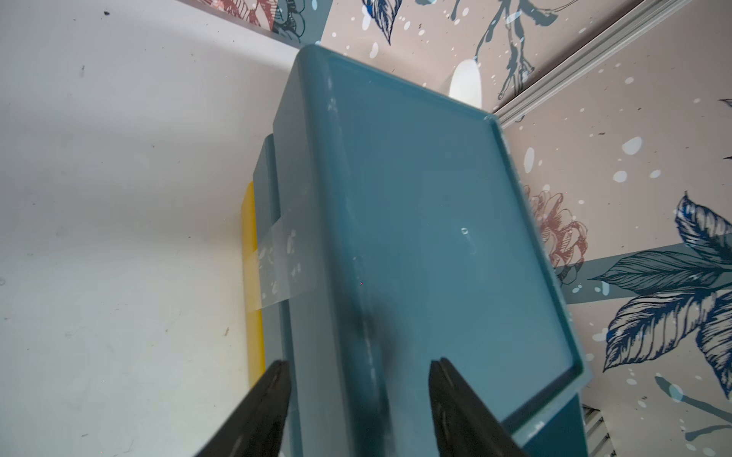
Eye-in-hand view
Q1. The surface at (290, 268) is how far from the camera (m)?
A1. 0.148 m

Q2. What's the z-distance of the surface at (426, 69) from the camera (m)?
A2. 0.607 m

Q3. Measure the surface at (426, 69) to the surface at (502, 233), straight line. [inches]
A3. 21.6 in

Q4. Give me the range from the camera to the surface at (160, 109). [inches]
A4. 11.9 in

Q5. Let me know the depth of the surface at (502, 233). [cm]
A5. 18.9 cm

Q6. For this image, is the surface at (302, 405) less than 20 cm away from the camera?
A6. yes

